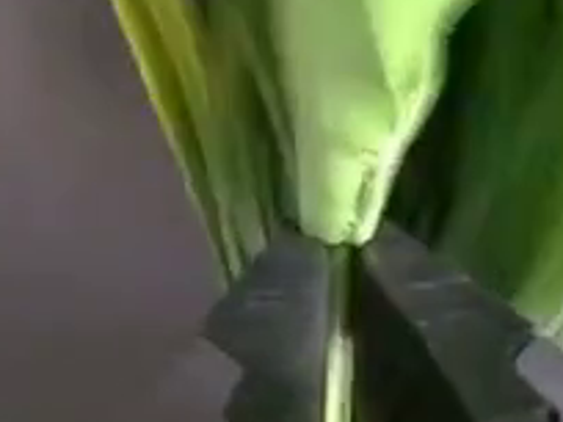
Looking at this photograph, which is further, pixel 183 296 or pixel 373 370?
pixel 183 296

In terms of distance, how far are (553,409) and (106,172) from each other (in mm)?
90

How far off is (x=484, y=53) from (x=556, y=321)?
0.109 ft

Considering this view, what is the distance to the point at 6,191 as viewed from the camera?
142mm

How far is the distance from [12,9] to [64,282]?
0.150 feet

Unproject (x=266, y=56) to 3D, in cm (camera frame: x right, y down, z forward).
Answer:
(-0.2, -1.7, 9.7)

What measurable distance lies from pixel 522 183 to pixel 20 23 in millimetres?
75

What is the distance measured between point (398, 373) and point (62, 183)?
2.96 inches

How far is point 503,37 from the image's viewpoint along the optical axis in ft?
0.337

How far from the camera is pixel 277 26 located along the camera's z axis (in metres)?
0.095

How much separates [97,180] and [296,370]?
0.079m

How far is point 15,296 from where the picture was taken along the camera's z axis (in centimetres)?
15.1

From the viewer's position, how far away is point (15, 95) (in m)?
0.134

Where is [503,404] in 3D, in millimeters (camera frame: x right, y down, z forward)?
(16, 13, 65)

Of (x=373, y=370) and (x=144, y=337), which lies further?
(x=144, y=337)

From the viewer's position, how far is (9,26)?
13.0 cm

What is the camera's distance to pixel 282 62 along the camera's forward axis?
0.096 meters

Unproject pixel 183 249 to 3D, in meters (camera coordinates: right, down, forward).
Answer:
(-0.016, 0.006, 0.144)

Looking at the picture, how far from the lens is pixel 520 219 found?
107mm

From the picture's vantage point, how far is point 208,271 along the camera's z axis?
14.5 centimetres
